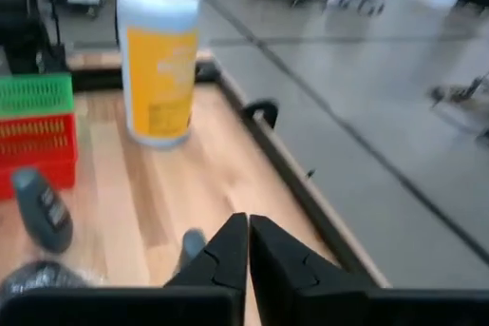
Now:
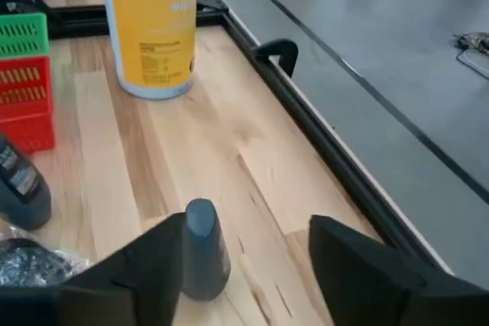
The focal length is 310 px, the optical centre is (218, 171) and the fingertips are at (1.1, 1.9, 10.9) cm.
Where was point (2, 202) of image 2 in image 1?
[39, 232]
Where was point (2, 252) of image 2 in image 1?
[34, 271]
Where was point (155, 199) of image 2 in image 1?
[156, 232]
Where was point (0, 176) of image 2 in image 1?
[42, 211]
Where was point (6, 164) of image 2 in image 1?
[46, 201]
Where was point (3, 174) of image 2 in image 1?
[44, 209]
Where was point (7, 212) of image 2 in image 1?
[41, 239]
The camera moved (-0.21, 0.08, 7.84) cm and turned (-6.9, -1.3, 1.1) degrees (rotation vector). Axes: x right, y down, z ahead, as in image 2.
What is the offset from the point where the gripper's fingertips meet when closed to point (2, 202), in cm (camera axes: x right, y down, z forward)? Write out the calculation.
In image 1: (39, 232)
Lens distortion: small
Corrected for the turn = (39, 232) rotated by (6.9, 1.3, -1.1) degrees = (52, 197)
Parallax in x = 52 - 2 = 50 px
Pixels from centre = 52 - 218 = -166 px
Depth = (focal length * move right - pixels from centre * move ahead) / parallax = (310 * (-0.21) - (-166) * 7.84) / 50 = (-65.1 - (-1301.44)) / 50 = 1236.34 / 50 = 24.7 cm
Right of the camera: about -17.5 cm
Down from the camera: about 2.5 cm
Offset = (right, down, depth) - fingertips = (-17.5, 2.5, 24.7) - (1.1, 1.9, 10.9) = (-18.6, 0.6, 13.8) cm
Between the fingers? no
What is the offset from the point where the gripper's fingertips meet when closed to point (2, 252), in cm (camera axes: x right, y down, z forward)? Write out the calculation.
In image 1: (34, 271)
Lens distortion: small
Corrected for the turn = (34, 271) rotated by (6.9, 1.3, -1.1) degrees = (50, 233)
Parallax in x = 50 - 2 = 48 px
Pixels from centre = 50 - 218 = -168 px
Depth = (focal length * move right - pixels from centre * move ahead) / parallax = (310 * (-0.21) - (-168) * 7.84) / 48 = (-65.1 - (-1317.12)) / 48 = 1252.02 / 48 = 26.1 cm
Right of the camera: about -18.5 cm
Down from the camera: about 6.8 cm
Offset = (right, down, depth) - fingertips = (-18.5, 6.8, 26.1) - (1.1, 1.9, 10.9) = (-19.6, 4.9, 15.2) cm
Between the fingers? no
